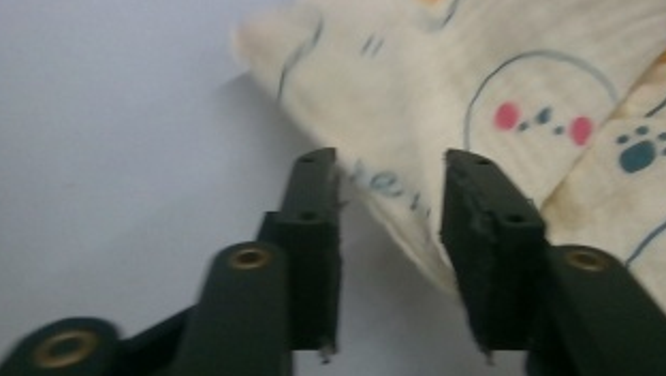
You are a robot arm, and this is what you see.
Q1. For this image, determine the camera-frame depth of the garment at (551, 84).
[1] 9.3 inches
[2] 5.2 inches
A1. [2] 5.2 inches

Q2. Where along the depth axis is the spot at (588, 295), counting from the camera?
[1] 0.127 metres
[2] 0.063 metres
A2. [2] 0.063 metres

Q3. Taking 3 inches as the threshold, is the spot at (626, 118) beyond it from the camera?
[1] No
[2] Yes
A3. [2] Yes

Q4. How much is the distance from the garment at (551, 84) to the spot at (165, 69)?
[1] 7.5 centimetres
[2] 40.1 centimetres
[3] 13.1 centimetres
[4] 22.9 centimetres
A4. [3] 13.1 centimetres

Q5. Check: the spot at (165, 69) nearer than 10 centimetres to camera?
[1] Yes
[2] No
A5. [2] No

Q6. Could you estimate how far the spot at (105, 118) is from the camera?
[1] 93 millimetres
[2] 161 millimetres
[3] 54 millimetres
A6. [2] 161 millimetres

